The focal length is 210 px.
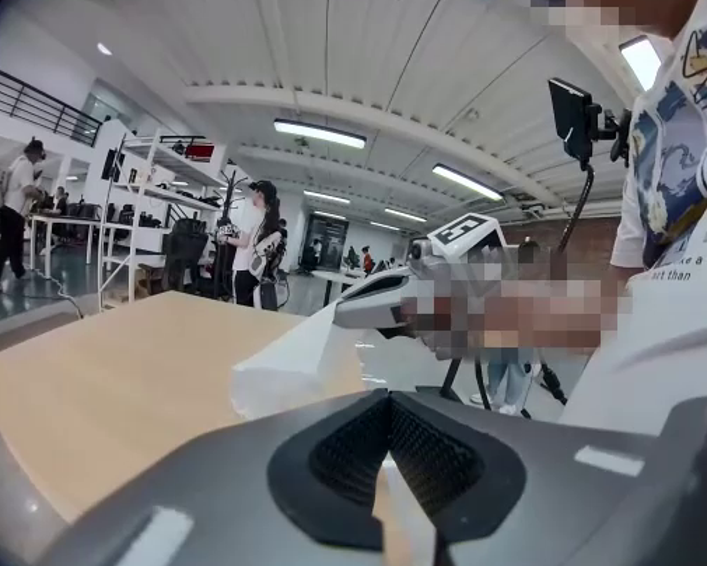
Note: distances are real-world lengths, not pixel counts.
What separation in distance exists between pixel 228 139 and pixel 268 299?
3.338m

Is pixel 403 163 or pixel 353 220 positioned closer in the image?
pixel 403 163

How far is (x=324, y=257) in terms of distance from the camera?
202.29 inches

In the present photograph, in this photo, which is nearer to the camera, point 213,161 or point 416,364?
point 416,364

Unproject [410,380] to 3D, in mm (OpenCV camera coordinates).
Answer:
(555, 981, 1933)

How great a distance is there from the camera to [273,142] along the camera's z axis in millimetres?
3405

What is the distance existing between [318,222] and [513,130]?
4.292 meters

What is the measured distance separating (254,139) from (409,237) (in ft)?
12.918

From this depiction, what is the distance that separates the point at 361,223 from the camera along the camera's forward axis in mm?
5140

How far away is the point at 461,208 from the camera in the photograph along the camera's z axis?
13.822ft

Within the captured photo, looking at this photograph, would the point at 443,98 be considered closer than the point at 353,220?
Yes

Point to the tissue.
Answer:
(282, 362)

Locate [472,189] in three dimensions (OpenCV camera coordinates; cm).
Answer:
(221.0, -181.7, 344.1)

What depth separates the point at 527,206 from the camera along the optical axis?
8.967 feet

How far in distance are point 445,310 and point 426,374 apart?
224.1 centimetres

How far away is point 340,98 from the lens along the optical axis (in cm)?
200.9

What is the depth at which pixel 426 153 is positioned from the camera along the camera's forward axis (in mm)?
2759

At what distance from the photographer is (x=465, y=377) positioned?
207.6 cm
